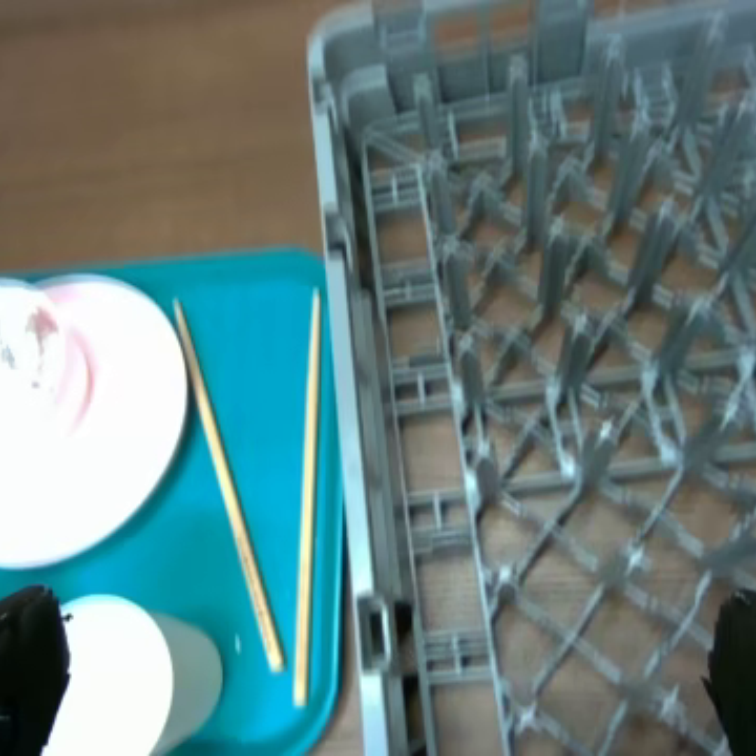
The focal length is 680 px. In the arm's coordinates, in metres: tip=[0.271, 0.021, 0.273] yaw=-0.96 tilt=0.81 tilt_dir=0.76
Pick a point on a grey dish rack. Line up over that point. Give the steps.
Grey dish rack: pixel (694, 232)
Going straight down, the gripper lands at: (470, 635)
Error right in the image ≈ 0.136 m
Error up in the image ≈ 0.216 m
Image right, in the arm's axes = (cos(yaw), sin(yaw)) = (cos(-0.96), sin(-0.96)) = (0.574, -0.819)
Image up, in the arm's axes = (-sin(yaw), cos(yaw)) = (0.819, 0.574)
Move = error right × image right + error up × image up = 0.136 × (0.574, -0.819) + 0.216 × (0.819, 0.574) = (0.255, 0.013) m
New position = tip + move = (0.271, 0.021) + (0.255, 0.013) = (0.526, 0.034) m
Distance to move = √(0.255² + 0.013²) = 0.255 m
Already lined up (within 0.02 m)? 0.255 ≥ 0.02, so no
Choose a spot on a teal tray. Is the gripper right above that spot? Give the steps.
Teal tray: pixel (166, 563)
Going straight down, the gripper lands at: (470, 635)
Error right in the image ≈ -0.174 m
Error up in the image ≈ 0.037 m
Image right, in the arm's axes = (cos(yaw), sin(yaw)) = (cos(-0.96), sin(-0.96)) = (0.574, -0.819)
Image up, in the arm's axes = (-sin(yaw), cos(yaw)) = (0.819, 0.574)
Move = error right × image right + error up × image up = -0.174 × (0.574, -0.819) + 0.037 × (0.819, 0.574) = (-0.070, 0.164) m
New position = tip + move = (0.271, 0.021) + (-0.070, 0.164) = (0.201, 0.185) m
Distance to move = √((-0.070)² + 0.164²) = 0.178 m
Lined up (within 0.02 m)? 0.178 ≥ 0.02, so no
